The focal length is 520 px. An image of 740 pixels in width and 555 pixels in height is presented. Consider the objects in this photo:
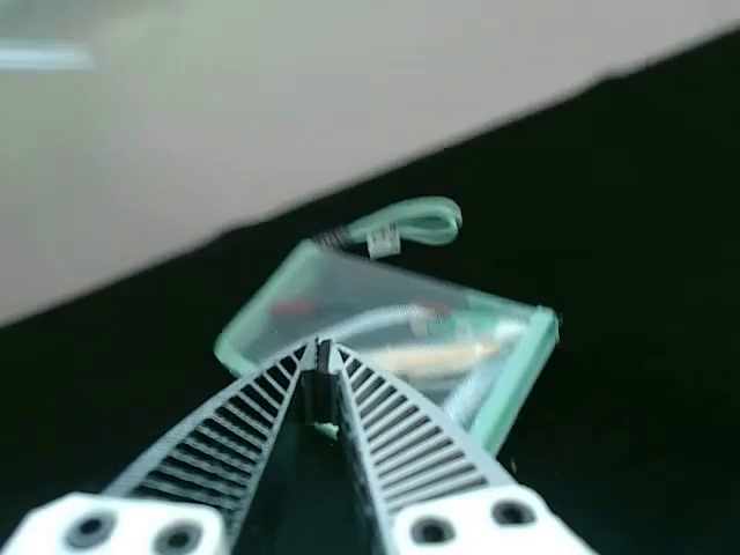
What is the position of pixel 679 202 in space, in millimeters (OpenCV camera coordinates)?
(224, -56, 381)

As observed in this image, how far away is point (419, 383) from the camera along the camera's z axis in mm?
331

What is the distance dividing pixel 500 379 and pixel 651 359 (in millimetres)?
85

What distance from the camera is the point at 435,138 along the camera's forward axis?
0.53m

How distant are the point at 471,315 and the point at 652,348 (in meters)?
0.11

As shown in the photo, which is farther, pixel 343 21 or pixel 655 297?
pixel 343 21

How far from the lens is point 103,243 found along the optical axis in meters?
0.54

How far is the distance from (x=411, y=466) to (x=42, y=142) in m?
0.50

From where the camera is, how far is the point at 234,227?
1.805 ft

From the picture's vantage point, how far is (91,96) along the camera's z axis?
0.45 meters

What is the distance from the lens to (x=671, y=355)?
11.64 inches

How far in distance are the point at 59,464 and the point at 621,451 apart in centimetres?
37.6

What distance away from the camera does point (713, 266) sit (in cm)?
33.2

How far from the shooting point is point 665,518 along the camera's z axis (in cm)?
23.8

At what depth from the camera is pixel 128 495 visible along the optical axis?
0.269 ft

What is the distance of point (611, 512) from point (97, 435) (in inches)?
13.73

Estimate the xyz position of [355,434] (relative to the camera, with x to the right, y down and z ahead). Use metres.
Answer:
(-0.003, 0.030, 0.101)

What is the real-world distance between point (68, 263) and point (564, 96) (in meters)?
0.53

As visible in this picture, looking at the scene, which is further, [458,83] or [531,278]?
[458,83]

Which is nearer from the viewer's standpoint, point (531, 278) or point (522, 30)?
point (531, 278)

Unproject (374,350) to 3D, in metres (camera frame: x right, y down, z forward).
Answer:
(0.003, 0.050, 0.368)
